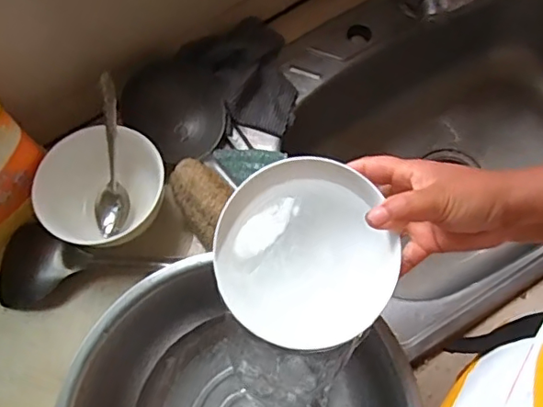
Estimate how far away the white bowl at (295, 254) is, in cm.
41.3
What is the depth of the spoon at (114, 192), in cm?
59.0
